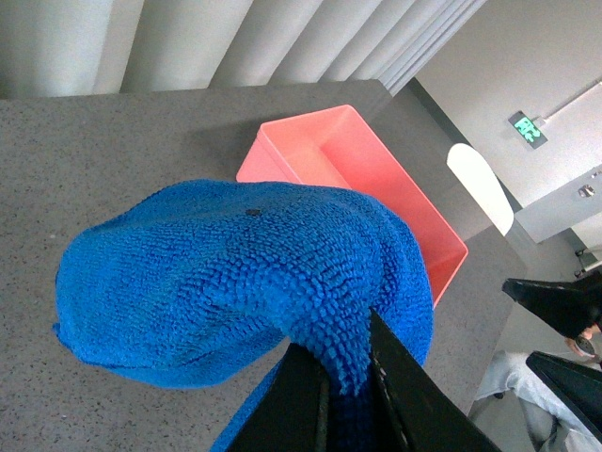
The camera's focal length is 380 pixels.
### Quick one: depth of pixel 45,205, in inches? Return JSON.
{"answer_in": 15.0}

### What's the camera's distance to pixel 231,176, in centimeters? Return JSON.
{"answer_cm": 55.0}

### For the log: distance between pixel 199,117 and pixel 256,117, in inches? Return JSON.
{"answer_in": 4.5}

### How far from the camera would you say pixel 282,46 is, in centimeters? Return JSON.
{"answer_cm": 64.2}

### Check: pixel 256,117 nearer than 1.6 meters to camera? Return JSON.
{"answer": true}

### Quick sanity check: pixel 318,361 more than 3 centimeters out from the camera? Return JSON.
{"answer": true}

